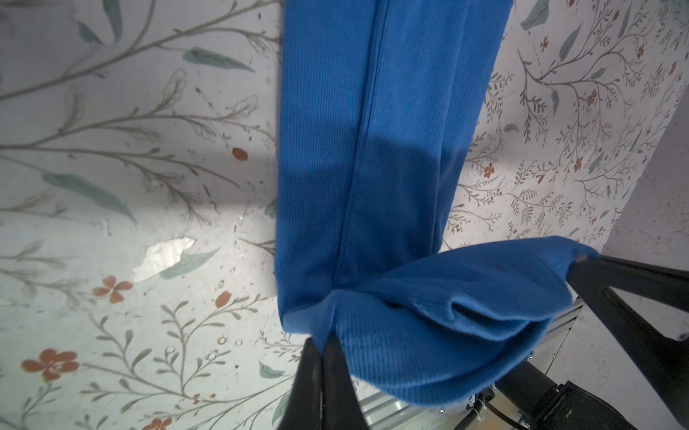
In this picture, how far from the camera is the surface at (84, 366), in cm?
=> Around 12.7 centimeters.
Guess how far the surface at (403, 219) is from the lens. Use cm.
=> Depth: 17.5 centimeters.
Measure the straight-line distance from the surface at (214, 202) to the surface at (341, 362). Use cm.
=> Close to 9.6 centimeters.
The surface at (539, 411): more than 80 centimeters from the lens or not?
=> No.
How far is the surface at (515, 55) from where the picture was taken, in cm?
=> Maybe 18.5 centimeters.
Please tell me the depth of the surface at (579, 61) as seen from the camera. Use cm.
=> 22.3 centimeters, roughly.
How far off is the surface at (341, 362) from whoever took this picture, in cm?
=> Depth: 7.3 centimeters.
